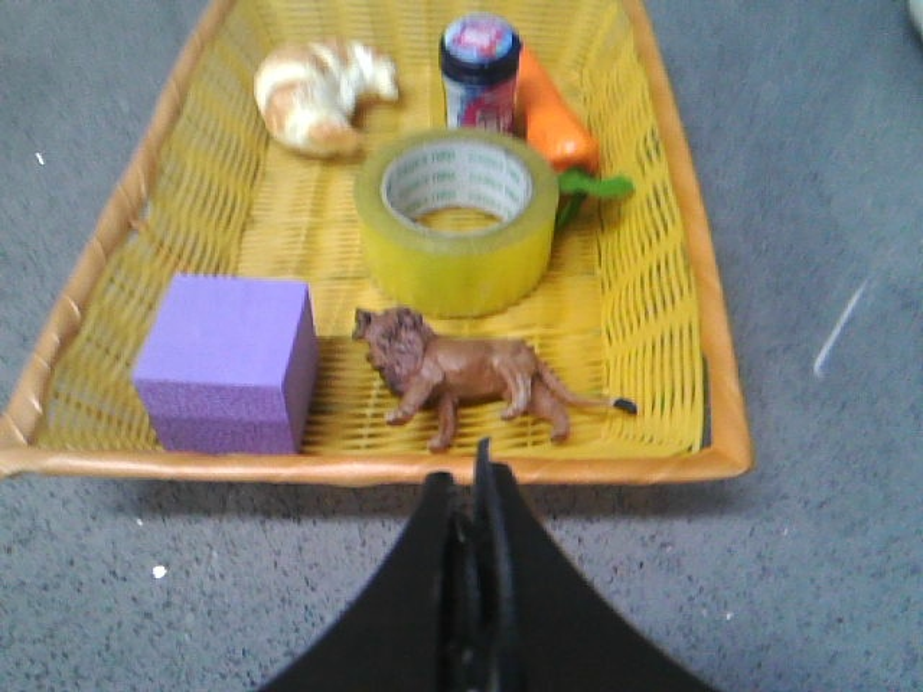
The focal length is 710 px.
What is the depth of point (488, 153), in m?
0.41
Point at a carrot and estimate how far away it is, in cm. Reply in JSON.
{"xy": [555, 130], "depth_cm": 43.4}
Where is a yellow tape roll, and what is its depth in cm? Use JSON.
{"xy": [476, 273], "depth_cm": 35.6}
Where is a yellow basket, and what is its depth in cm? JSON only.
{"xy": [623, 316], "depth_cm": 36.5}
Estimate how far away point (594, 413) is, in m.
0.34
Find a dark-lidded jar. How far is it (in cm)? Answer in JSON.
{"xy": [479, 46], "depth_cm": 41.4}
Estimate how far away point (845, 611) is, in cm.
29.8
